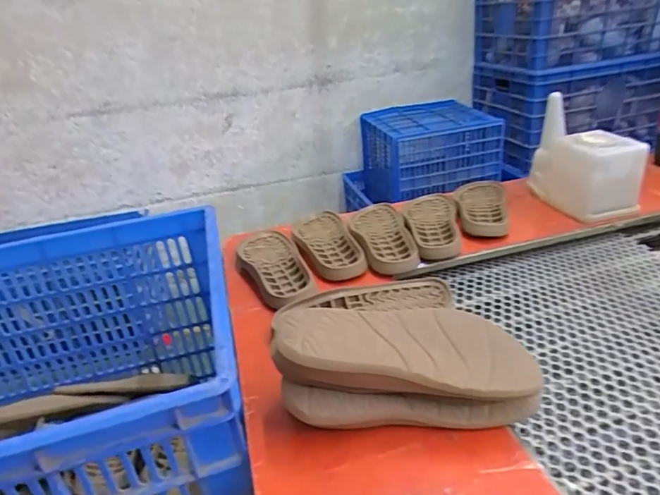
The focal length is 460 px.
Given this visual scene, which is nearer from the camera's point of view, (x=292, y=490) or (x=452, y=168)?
(x=292, y=490)

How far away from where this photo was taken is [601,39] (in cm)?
187.5

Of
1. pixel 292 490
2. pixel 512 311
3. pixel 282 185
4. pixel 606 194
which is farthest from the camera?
pixel 282 185

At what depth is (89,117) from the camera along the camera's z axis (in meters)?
1.793

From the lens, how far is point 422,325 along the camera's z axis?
0.441m

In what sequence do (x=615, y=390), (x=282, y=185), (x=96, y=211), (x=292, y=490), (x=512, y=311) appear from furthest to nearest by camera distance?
(x=282, y=185), (x=96, y=211), (x=512, y=311), (x=615, y=390), (x=292, y=490)

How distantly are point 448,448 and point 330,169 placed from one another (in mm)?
1751

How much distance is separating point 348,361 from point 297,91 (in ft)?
5.617

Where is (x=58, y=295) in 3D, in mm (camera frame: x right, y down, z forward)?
(-449, 80, 765)

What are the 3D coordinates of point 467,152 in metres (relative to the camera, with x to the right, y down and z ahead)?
(0.540, -0.374, 1.823)

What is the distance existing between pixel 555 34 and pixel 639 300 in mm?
1745

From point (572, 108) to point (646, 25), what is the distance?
16.90 inches

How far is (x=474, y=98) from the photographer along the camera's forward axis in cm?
236.1

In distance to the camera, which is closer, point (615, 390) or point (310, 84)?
point (615, 390)

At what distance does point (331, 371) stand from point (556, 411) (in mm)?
275

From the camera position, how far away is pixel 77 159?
1.807m

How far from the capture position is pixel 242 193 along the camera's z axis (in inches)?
81.63

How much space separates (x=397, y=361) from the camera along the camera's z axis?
0.404 meters

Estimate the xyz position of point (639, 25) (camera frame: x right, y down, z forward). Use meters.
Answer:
(1.272, -0.910, 1.899)

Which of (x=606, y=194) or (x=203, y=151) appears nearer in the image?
(x=606, y=194)

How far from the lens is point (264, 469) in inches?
15.81

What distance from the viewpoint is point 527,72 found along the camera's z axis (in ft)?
6.277

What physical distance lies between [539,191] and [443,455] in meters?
0.689
